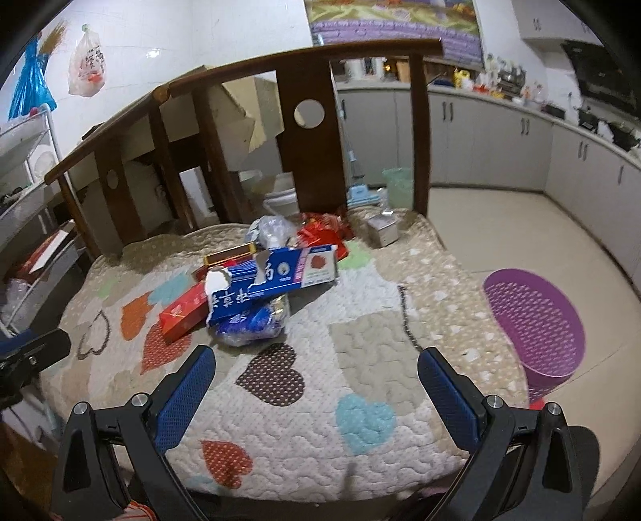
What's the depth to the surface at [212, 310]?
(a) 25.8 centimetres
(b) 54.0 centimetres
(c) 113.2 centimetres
(a) 25.8 centimetres
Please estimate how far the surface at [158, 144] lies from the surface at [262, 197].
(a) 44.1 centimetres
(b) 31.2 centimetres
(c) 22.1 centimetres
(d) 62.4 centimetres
(d) 62.4 centimetres
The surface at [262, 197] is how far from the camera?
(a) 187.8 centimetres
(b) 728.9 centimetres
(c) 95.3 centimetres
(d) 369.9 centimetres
(c) 95.3 centimetres
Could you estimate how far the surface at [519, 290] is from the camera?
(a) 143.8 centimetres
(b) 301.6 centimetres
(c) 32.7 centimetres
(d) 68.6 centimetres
(c) 32.7 centimetres
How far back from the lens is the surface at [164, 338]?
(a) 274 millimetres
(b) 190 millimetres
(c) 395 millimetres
(a) 274 millimetres
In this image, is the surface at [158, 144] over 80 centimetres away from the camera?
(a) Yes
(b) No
(b) No
